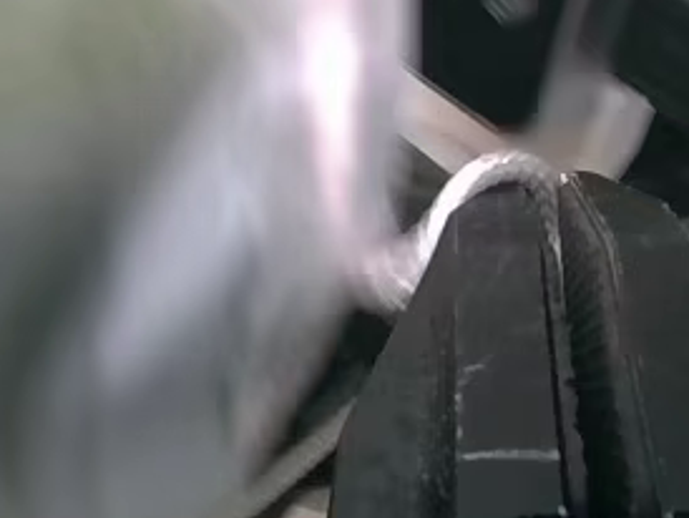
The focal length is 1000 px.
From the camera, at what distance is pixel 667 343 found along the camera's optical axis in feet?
0.213

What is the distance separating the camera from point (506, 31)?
0.489 ft

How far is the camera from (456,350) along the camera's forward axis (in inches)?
2.66

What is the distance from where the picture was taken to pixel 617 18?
14.5cm

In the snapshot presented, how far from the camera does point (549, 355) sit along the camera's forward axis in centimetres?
6.6

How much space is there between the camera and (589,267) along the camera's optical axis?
0.073 metres

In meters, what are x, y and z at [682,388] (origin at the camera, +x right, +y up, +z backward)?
(0.021, -0.008, -0.062)

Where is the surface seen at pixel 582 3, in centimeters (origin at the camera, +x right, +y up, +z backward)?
(3.5, 3.8, -14.1)

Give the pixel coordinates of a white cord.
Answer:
(436, 209)

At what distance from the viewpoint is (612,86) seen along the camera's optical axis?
155 mm

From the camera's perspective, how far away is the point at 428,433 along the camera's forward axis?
6.5 centimetres

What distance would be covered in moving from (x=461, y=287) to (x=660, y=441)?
19 mm
